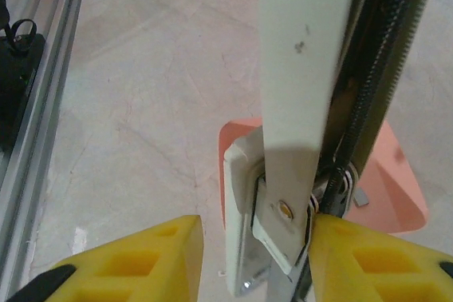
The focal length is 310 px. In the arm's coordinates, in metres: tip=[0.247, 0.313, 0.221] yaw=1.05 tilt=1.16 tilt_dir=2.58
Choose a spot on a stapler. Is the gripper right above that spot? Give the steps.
Stapler: pixel (305, 41)
Spot straight below the gripper: (246, 264)
Offset right in the image ≈ 0.004 m
Offset up in the image ≈ 0.009 m
Image right, in the arm's axes = (cos(yaw), sin(yaw)) = (cos(1.05), sin(1.05)) = (0.498, 0.867)
Image up, in the arm's axes = (-sin(yaw), cos(yaw)) = (-0.867, 0.498)
Move = offset right × image right + offset up × image up = 0.004 × (0.498, 0.867) + 0.009 × (-0.867, 0.498) = (-0.006, 0.008) m
Goal = tip + move = (0.247, 0.313) + (-0.006, 0.008) = (0.241, 0.321) m
Distance to move = √((-0.006)² + 0.008²) = 0.010 m
Lined up (within 0.02 m)? 0.010 < 0.02, so yes
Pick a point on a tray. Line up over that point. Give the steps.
Tray: pixel (400, 188)
Spot straight below the gripper: (246, 264)
Offset right in the image ≈ 0.164 m
Offset up in the image ≈ 0.109 m
Image right, in the arm's axes = (cos(yaw), sin(yaw)) = (cos(1.05), sin(1.05)) = (0.498, 0.867)
Image up, in the arm's axes = (-sin(yaw), cos(yaw)) = (-0.867, 0.498)
Move = offset right × image right + offset up × image up = 0.164 × (0.498, 0.867) + 0.109 × (-0.867, 0.498) = (-0.013, 0.196) m
Goal = tip + move = (0.247, 0.313) + (-0.013, 0.196) = (0.234, 0.509) m
Distance to move = √((-0.013)² + 0.196²) = 0.196 m
Lined up before the move (within 0.02 m)? 0.196 ≥ 0.02, so no
